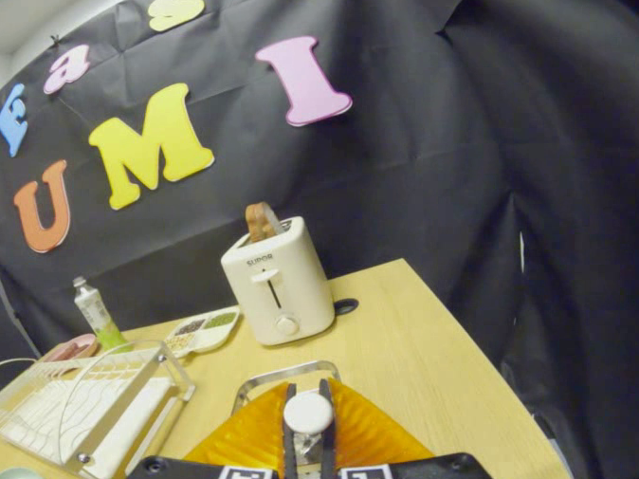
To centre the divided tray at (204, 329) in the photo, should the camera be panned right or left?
left

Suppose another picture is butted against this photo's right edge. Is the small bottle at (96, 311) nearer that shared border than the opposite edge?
no

